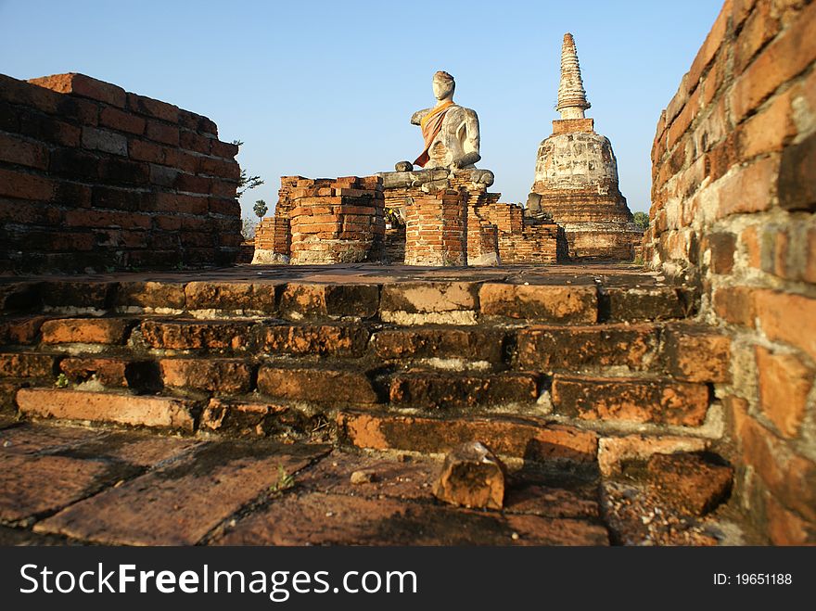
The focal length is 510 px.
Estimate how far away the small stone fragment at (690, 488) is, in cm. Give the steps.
Edges: (648, 482), (733, 482)
Actual size ≈ 21.8 cm
Size in the image = 733 − 648 = 85 px
Depth = focal length × actual size / size in the image = 510 × 21.8 / 85 = 130.8 cm
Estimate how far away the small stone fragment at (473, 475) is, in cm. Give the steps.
Edges: (433, 483), (506, 483)
Actual size ≈ 18.9 cm
Size in the image = 506 − 433 = 73 px
Depth = focal length × actual size / size in the image = 510 × 18.9 / 73 = 132.0 cm
